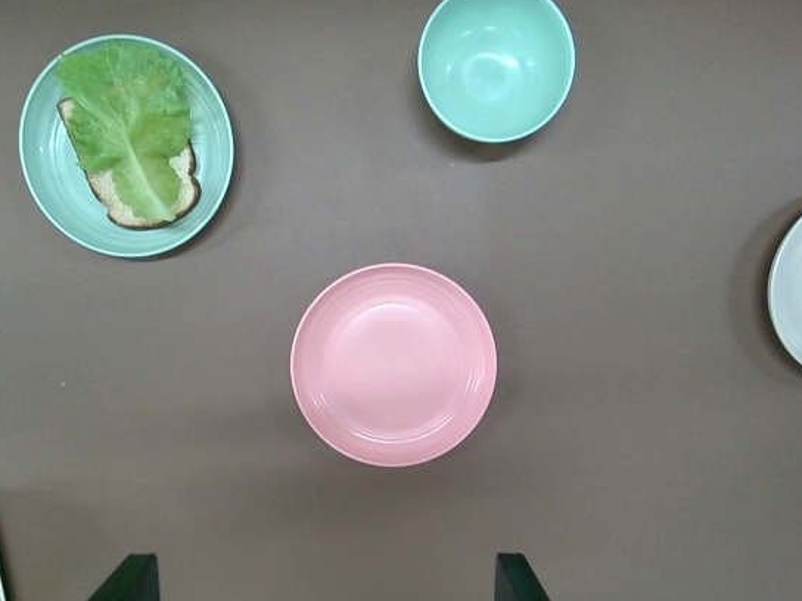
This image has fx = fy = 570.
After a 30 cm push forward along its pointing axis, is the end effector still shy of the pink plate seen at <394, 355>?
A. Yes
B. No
A. Yes
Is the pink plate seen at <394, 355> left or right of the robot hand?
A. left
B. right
B. right
